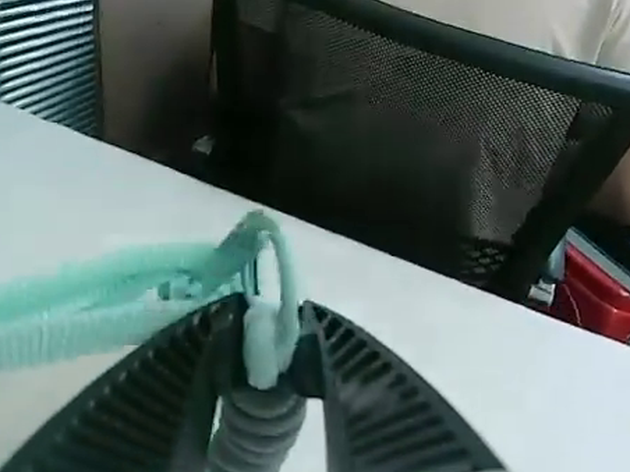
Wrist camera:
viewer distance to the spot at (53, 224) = 458mm
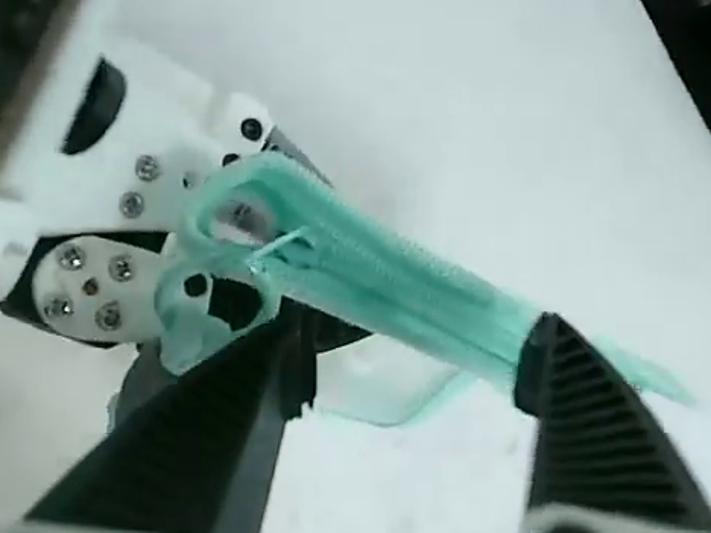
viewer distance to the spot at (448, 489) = 345mm
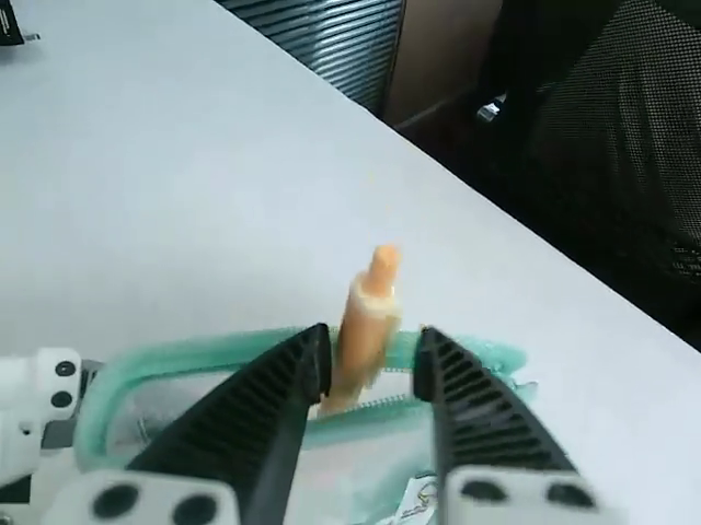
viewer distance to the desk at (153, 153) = 434mm
